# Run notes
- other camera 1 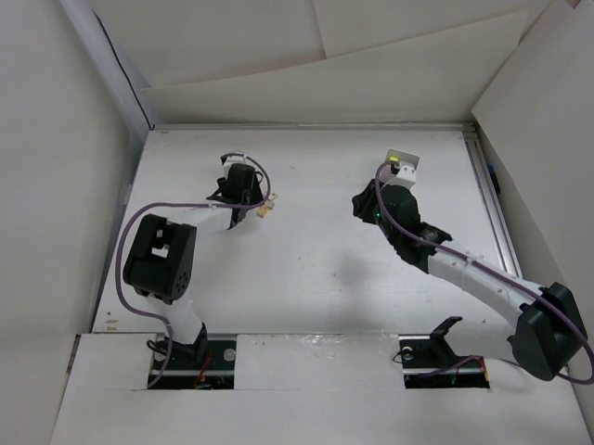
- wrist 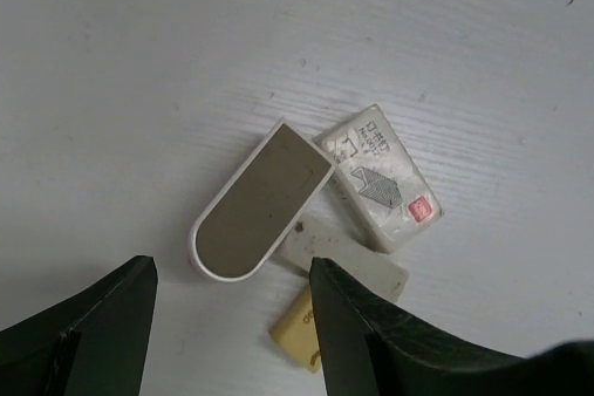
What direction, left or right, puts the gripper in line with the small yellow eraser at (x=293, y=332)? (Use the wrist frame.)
Right, judging by the image.

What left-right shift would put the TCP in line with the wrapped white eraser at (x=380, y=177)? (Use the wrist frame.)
It's 5.8 centimeters to the right.

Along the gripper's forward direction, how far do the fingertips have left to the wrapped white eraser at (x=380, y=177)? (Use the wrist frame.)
4.5 centimeters ahead.

